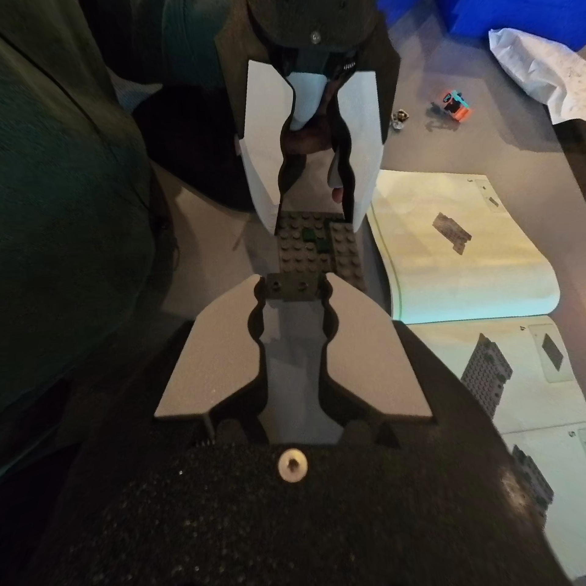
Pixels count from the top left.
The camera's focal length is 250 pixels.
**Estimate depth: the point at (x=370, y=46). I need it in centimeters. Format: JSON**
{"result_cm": 14.4}

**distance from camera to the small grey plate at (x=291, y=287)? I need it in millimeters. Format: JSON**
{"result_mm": 142}

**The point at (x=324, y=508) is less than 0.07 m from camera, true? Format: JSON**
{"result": true}

